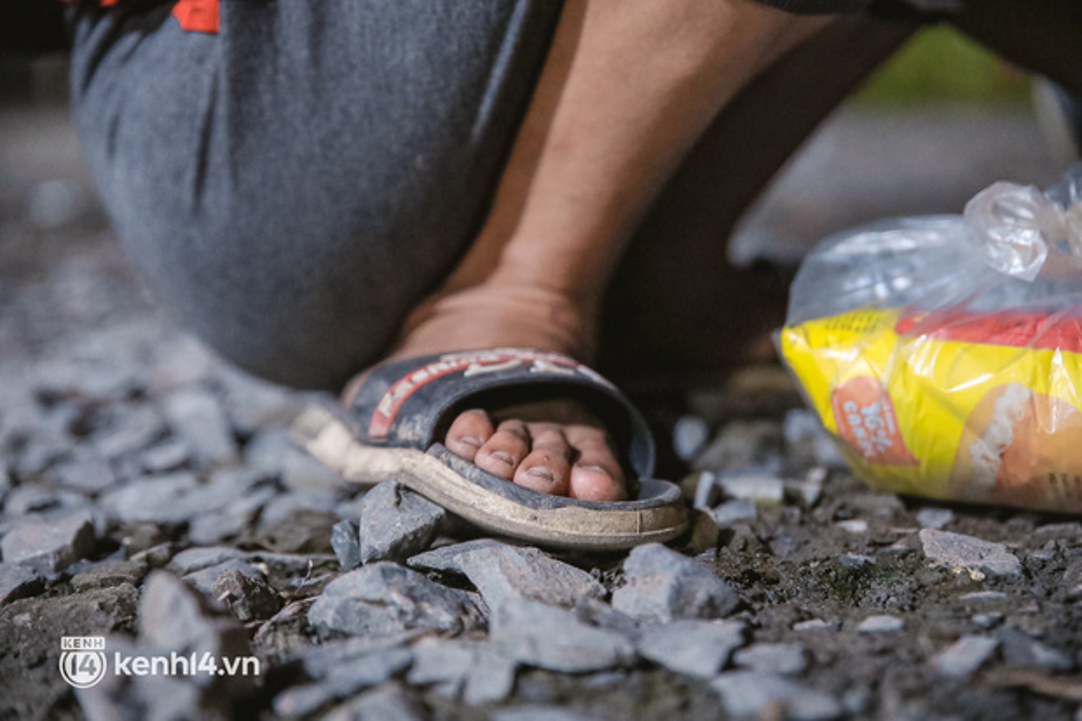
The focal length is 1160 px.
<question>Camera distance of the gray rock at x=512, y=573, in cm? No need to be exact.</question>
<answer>43 cm</answer>
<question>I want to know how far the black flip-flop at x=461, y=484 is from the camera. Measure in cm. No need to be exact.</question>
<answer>47 cm</answer>
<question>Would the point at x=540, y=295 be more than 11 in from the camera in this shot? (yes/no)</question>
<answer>yes</answer>
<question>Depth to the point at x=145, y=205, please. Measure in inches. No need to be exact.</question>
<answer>22 in</answer>
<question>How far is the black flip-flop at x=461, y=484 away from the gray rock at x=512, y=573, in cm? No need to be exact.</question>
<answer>5 cm</answer>
